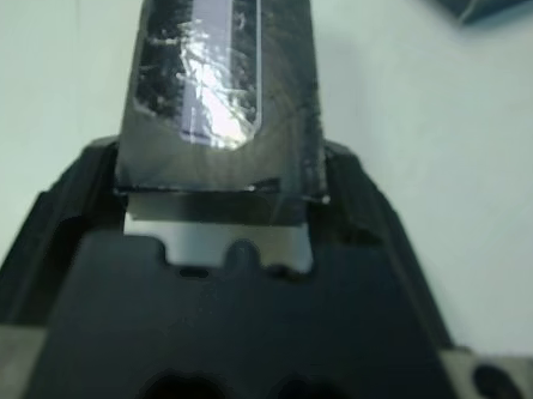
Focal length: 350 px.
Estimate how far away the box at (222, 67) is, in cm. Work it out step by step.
Real span ≈ 5.0 cm
Endpoints: (132, 66), (315, 70)
Apparent span = sqrt((315 - 132)^2 + (70 - 66)^2) = 183 px
Depth = focal length * real span / apparent span = 350 * 5.0 / 183 = 9.6 cm
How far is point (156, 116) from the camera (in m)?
0.090
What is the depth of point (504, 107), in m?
0.153
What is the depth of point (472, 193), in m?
0.140
